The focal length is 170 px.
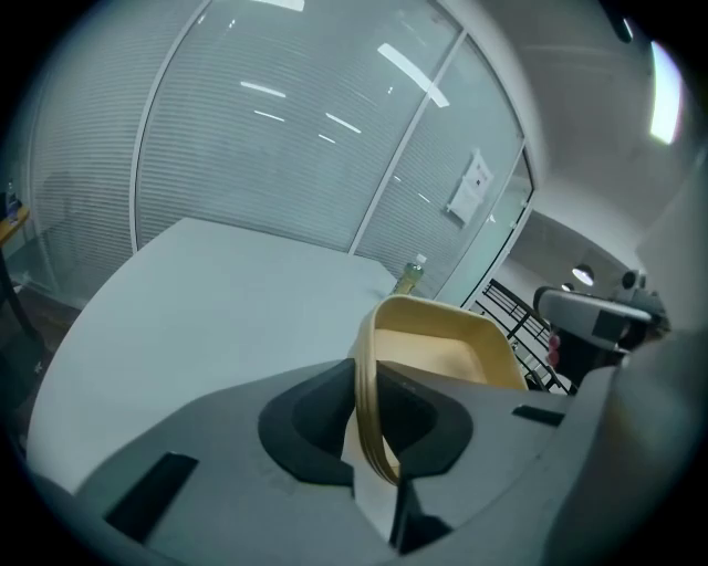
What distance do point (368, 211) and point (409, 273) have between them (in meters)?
0.45

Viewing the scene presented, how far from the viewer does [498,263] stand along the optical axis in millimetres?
1801

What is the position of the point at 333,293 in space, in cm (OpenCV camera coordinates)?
(-6.9, 3.6, 51.6)

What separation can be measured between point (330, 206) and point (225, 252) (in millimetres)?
482

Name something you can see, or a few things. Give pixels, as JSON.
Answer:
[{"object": "tray", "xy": [443, 349]}]

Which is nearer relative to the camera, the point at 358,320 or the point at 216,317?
the point at 216,317

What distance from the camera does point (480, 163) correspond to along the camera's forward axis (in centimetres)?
85.6

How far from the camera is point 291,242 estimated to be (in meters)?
0.69

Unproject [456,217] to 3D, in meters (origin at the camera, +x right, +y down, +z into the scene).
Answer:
(0.734, -0.473, 1.069)

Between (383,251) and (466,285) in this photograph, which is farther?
(466,285)

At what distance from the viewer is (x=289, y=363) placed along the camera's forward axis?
0.880 ft

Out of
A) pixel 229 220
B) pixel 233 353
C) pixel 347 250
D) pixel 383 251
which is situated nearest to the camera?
pixel 233 353

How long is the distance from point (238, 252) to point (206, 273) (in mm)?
150

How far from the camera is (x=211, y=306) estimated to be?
277 mm

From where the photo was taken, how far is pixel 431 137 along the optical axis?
0.68m

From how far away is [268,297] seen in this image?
377 millimetres

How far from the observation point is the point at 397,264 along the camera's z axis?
111.1 cm

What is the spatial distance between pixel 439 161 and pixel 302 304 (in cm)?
103.4
